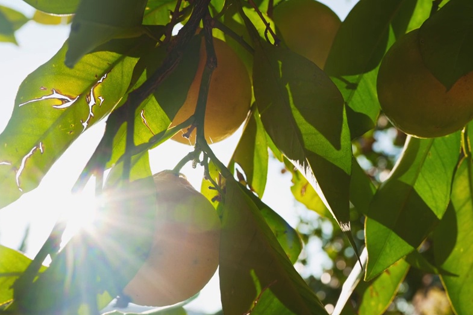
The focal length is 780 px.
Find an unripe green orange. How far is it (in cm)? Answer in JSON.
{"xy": [178, 244], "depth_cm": 37.7}
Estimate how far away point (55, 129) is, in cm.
40.3
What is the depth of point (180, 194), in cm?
37.8
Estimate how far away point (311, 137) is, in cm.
36.0
